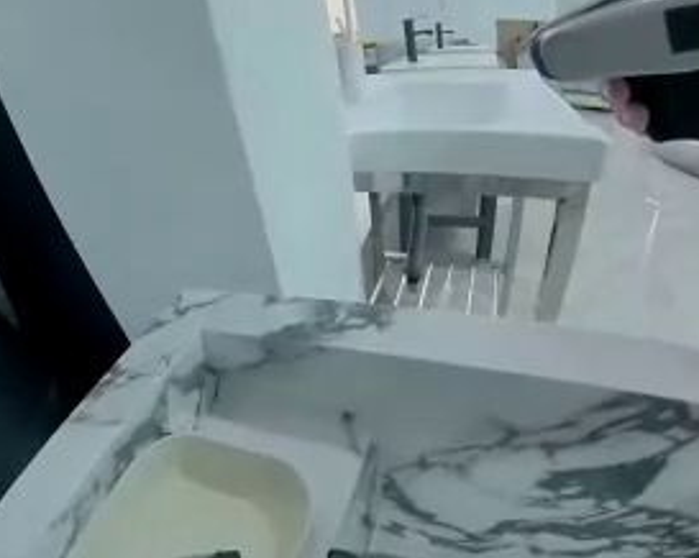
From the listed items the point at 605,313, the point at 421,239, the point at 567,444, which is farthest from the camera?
the point at 605,313

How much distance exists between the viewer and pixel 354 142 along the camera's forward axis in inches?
18.61

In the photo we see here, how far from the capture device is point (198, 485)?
0.128m

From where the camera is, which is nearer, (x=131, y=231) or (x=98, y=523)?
(x=98, y=523)

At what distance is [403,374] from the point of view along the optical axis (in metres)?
0.140

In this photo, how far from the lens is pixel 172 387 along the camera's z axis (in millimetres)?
141

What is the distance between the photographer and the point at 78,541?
92 mm

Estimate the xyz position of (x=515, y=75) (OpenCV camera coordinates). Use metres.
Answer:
(0.398, -0.486, 0.885)

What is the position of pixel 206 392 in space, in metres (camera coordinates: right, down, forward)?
(-0.064, 0.051, 0.161)

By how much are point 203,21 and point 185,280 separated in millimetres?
204

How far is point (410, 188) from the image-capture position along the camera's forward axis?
488 mm

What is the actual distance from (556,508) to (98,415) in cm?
20.3

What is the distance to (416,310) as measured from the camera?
15.6cm

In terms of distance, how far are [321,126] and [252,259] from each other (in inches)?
5.91

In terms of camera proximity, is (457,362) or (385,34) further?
(385,34)

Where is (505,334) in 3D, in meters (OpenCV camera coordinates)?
(0.059, 0.019, 0.143)

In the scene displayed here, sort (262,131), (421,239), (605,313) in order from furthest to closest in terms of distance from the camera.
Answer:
(605,313) → (421,239) → (262,131)

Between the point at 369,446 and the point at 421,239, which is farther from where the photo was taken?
the point at 421,239

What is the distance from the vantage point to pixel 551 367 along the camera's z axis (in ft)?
0.419

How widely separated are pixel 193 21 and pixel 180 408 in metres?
0.209

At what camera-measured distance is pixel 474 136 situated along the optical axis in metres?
0.426

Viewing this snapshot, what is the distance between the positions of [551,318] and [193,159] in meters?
0.502

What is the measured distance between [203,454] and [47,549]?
6.7cm
